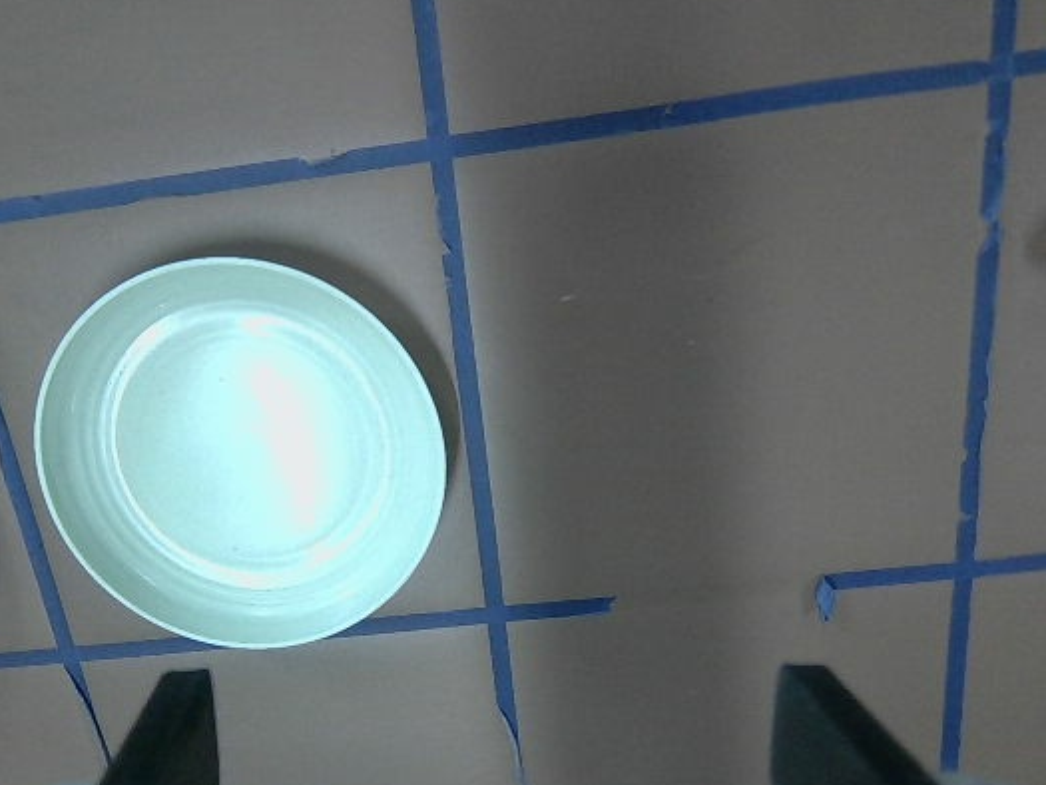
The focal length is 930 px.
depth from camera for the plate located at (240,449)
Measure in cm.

45.9 cm

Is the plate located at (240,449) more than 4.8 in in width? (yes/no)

yes

